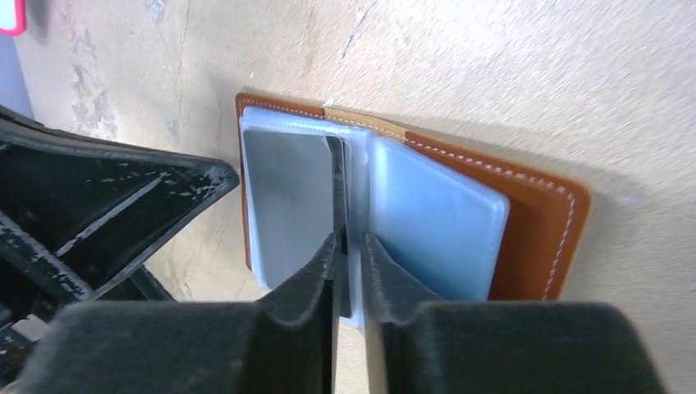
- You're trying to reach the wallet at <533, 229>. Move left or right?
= right
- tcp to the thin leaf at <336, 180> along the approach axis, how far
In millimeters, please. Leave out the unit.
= 13
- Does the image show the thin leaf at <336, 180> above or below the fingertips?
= Above
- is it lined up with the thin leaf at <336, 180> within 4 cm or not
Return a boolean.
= True
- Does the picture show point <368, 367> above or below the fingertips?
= Below
